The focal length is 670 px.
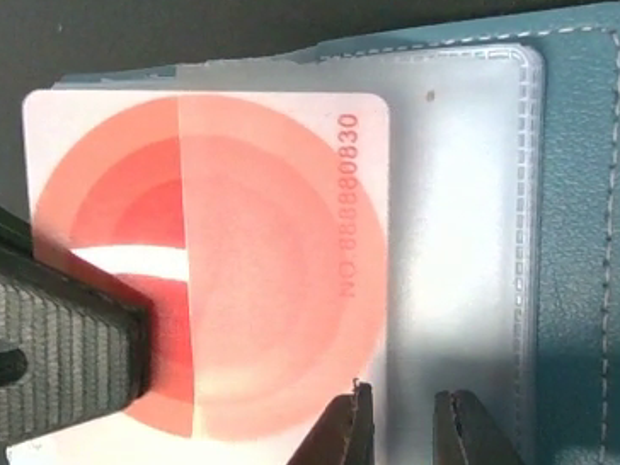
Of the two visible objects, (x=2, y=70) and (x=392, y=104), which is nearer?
(x=392, y=104)

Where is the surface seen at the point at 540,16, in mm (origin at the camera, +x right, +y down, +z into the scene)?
(30, -29, 84)

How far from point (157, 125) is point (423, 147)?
0.038 m

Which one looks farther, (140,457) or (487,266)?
(140,457)

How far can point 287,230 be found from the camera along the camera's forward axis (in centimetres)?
9.8

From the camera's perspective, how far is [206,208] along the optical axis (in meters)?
0.100

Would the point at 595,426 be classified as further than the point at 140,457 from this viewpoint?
No

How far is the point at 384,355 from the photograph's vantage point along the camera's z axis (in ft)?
0.317

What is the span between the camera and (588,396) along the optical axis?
0.083m

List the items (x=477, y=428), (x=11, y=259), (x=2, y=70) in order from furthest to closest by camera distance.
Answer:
(x=2, y=70), (x=11, y=259), (x=477, y=428)

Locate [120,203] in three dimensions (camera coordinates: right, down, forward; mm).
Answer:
(-28, -4, 102)

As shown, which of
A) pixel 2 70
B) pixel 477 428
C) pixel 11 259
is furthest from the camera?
pixel 2 70

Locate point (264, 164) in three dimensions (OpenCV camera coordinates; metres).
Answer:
(-0.006, -0.010, 0.096)

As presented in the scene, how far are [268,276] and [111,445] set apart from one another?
0.128 ft

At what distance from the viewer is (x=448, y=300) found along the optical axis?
9.1cm

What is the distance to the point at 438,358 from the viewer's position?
0.092m

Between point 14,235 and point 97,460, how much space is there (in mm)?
38

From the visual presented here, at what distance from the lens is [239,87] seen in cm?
9.7

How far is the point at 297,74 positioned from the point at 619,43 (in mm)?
46

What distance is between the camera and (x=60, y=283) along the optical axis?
0.102 m

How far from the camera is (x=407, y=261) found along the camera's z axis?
9.3 cm

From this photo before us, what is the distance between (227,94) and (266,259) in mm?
24

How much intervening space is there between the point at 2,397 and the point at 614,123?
0.304 feet
